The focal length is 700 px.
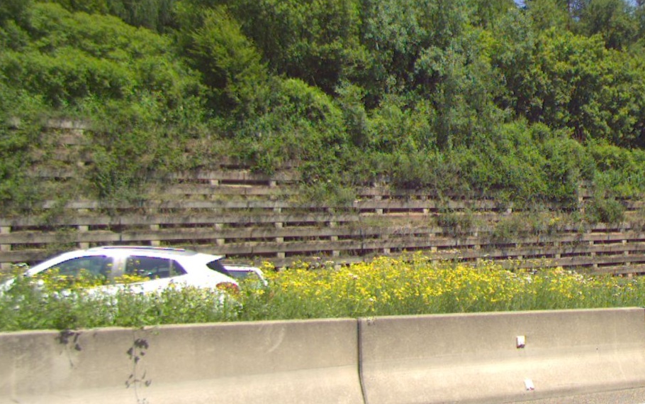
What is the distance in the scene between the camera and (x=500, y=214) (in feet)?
110

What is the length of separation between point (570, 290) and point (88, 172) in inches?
921

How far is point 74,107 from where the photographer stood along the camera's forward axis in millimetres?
28817

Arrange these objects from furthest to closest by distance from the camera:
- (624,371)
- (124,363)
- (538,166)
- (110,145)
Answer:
(538,166) > (110,145) > (624,371) > (124,363)

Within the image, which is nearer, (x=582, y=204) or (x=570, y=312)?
(x=570, y=312)

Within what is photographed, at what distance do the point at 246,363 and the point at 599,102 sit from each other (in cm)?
4374

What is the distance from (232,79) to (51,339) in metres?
26.1

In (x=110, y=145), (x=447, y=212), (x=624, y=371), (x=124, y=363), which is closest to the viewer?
(x=124, y=363)

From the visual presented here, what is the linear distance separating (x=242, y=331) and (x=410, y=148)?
28.0 meters

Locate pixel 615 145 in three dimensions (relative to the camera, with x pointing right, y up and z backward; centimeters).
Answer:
(1686, 325, -3828)

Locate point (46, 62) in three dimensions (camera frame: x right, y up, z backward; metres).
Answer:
(-9.96, 4.88, -28.74)

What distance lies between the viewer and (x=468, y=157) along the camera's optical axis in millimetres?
33748

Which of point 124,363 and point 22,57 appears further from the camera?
point 22,57

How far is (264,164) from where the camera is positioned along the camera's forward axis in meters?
30.5

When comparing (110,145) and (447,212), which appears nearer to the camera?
(110,145)

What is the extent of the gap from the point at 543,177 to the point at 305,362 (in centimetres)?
3183

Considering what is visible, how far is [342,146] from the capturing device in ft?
105

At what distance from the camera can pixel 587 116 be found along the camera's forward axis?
46253 mm

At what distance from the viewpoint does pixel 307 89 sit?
105ft

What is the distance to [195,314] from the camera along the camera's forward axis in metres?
6.17

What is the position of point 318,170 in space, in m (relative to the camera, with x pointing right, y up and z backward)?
(-0.07, 1.32, -31.25)

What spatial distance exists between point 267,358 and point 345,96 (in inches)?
1101

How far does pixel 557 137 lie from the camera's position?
1446 inches
